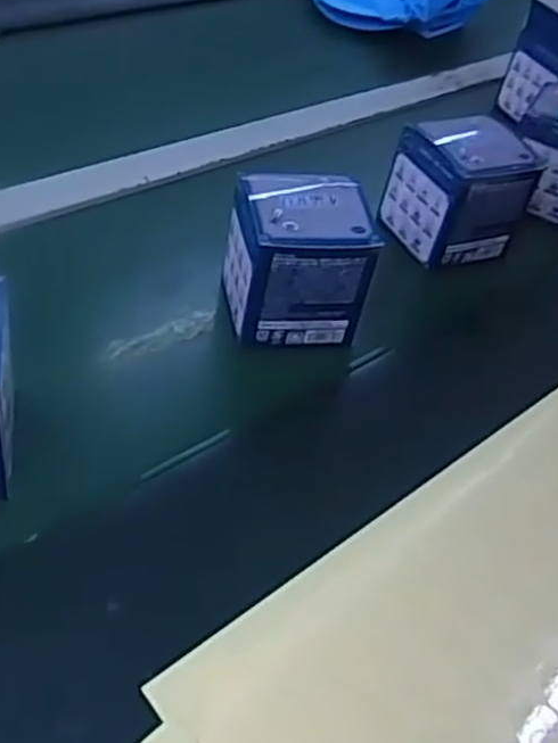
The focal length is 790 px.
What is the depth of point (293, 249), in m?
0.51
